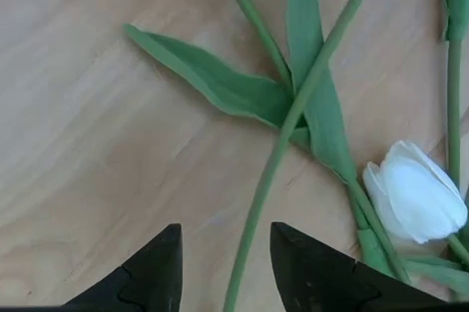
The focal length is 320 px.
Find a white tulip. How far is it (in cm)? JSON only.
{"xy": [416, 194], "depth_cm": 12.9}
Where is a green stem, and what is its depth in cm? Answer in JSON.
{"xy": [256, 207], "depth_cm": 13.4}
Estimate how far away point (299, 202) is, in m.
0.14
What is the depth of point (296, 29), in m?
0.12
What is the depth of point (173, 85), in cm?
12.4
